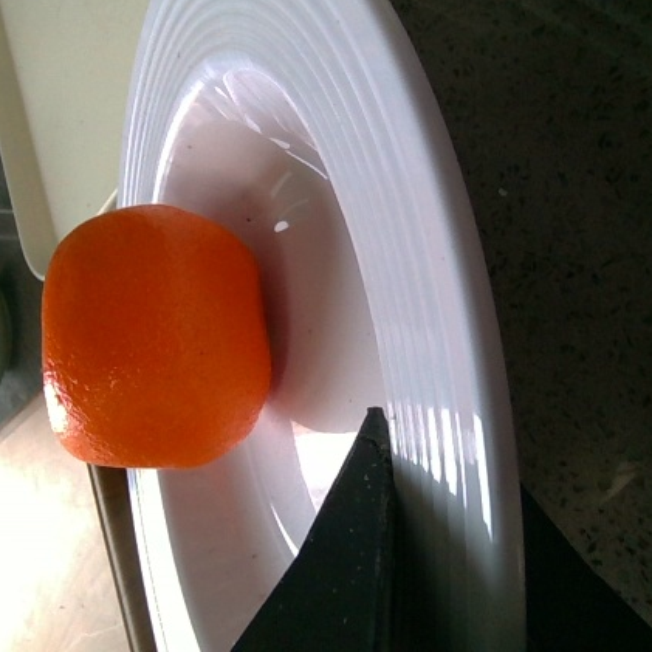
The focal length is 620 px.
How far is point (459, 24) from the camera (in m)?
0.143
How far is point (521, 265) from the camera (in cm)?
13.8
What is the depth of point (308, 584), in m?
0.064
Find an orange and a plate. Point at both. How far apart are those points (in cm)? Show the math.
Orange: pixel (155, 336), depth ≈ 14.1 cm
Plate: pixel (386, 250), depth ≈ 7.6 cm
Gap across the image ≈ 5.4 cm
Depth gap = 14.1 - 7.6 = 6.5 cm
Straight-line distance = sqrt(gap across the image^2 + depth gap^2) = sqrt(5.4^2 + 6.5^2) = 8.5 cm
